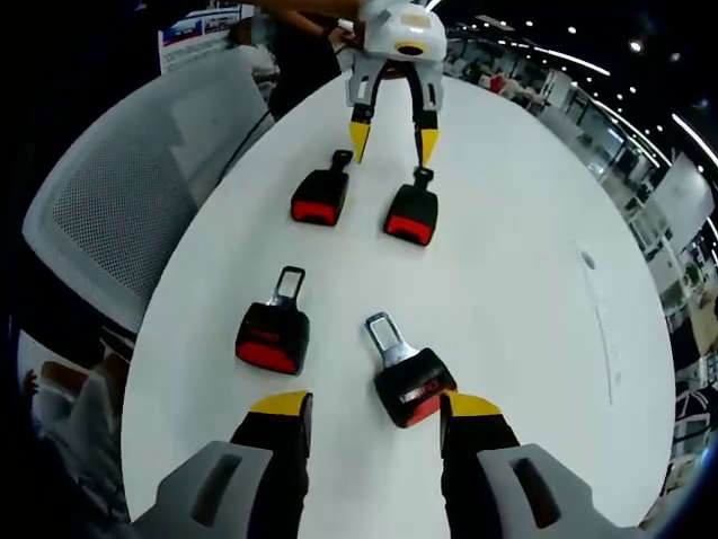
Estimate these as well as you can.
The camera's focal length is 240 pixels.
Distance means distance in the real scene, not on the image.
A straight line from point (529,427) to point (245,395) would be 25.9 centimetres long.
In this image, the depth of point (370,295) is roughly 21.2 centimetres.
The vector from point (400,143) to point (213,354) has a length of 41.3 centimetres.
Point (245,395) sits 15.4 centimetres from the camera.
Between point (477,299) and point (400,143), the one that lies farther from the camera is point (400,143).
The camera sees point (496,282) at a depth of 23.4 centimetres.
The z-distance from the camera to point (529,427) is 14.7 centimetres.
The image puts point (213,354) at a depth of 16.7 centimetres.
